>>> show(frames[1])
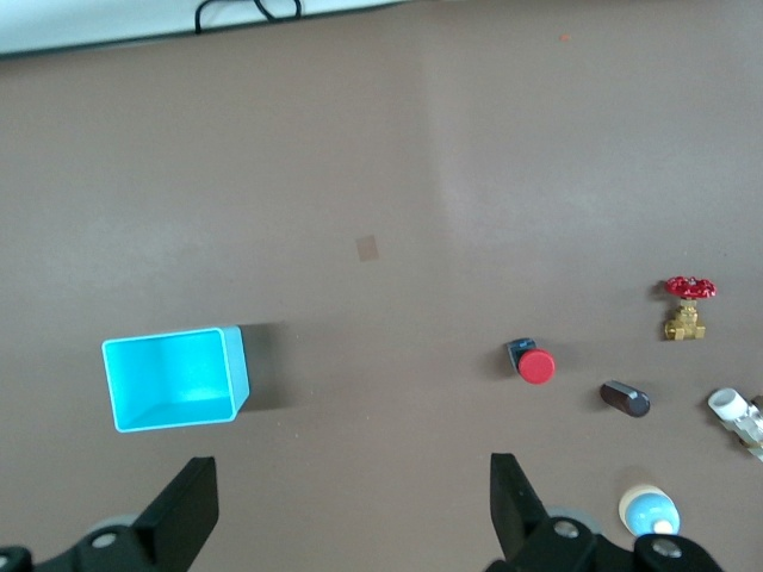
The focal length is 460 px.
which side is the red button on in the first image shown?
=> right
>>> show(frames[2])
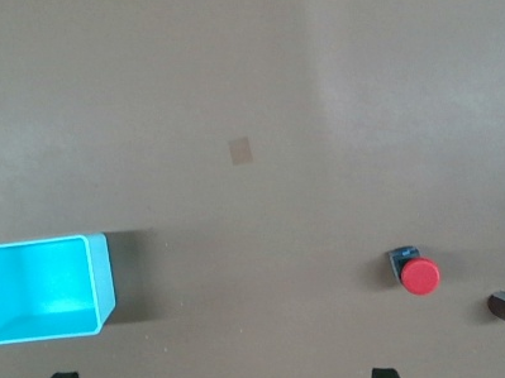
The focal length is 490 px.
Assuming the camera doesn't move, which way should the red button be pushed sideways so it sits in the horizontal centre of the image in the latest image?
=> left
